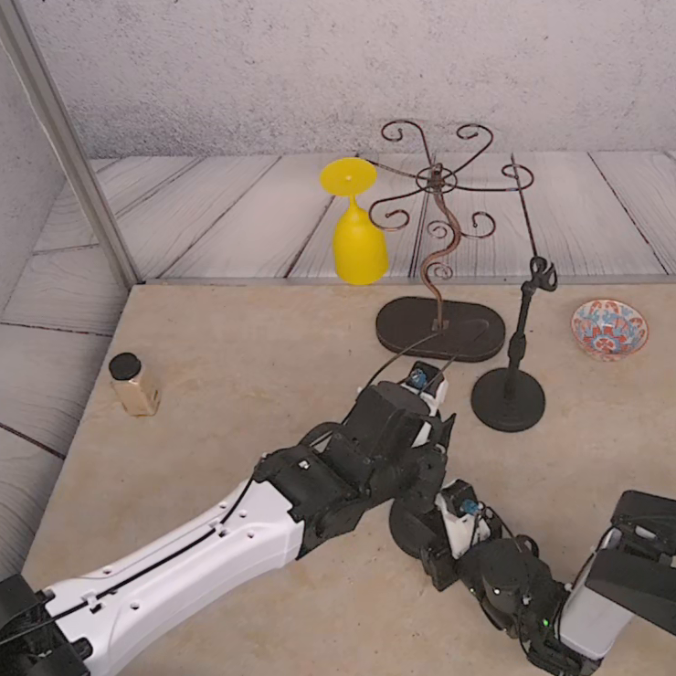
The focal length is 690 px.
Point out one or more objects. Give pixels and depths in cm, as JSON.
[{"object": "black microphone stand pole", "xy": [543, 275], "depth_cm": 91.1}, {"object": "spice jar black lid", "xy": [124, 366], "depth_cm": 99.7}, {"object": "dark oval stand base", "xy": [397, 308], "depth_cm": 118.7}, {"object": "yellow plastic goblet", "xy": [361, 250], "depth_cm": 98.1}, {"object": "scrolled wire holder", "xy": [388, 211], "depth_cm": 86.1}, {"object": "red blue patterned bowl", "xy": [609, 330], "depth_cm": 114.0}]
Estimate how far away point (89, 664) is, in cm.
41.8
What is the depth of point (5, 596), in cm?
43.8
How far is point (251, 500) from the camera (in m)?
0.544
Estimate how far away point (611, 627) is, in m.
0.641
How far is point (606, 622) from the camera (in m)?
0.634
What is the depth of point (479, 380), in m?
1.086
